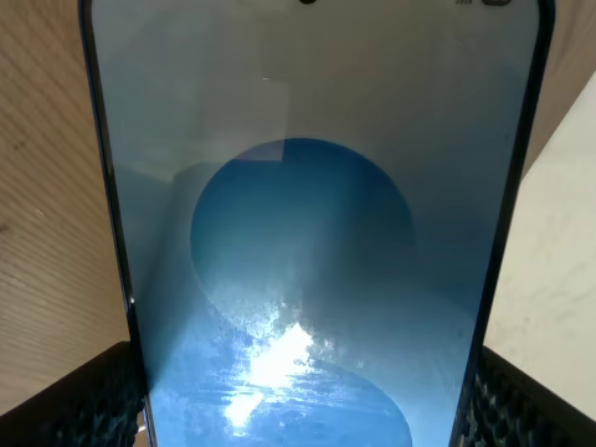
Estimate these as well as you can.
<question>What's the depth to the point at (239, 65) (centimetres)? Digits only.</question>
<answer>6.4</answer>
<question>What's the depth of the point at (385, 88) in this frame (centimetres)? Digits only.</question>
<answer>6.4</answer>
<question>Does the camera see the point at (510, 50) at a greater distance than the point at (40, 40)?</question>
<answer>Nope.</answer>
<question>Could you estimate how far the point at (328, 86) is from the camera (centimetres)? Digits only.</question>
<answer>6.5</answer>
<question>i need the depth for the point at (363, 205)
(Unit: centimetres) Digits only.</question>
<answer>7.2</answer>
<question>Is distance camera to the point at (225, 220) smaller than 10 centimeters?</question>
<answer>Yep.</answer>
